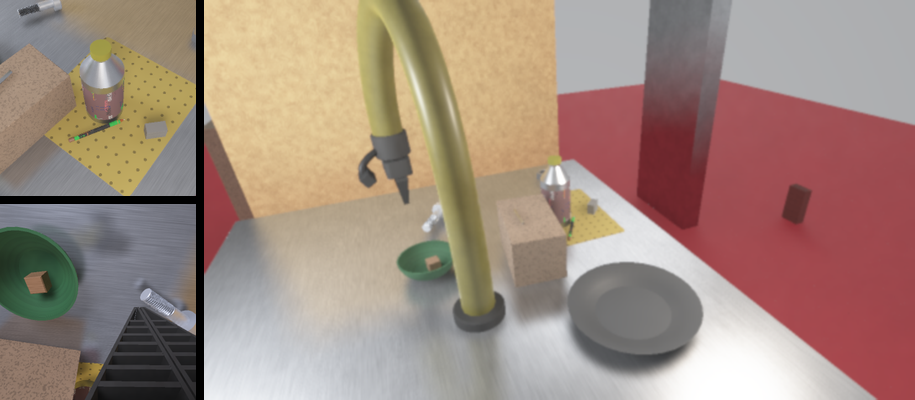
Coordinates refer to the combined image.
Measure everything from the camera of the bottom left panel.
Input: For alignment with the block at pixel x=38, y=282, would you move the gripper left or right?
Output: left
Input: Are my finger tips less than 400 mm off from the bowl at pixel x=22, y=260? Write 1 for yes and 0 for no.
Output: 1
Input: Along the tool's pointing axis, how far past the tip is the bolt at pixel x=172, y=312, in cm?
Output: 8.2 cm
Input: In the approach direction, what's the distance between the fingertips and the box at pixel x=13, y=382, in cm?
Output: 3.9 cm
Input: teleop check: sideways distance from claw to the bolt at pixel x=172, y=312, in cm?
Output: 7.6 cm right
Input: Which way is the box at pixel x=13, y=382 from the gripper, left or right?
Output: left
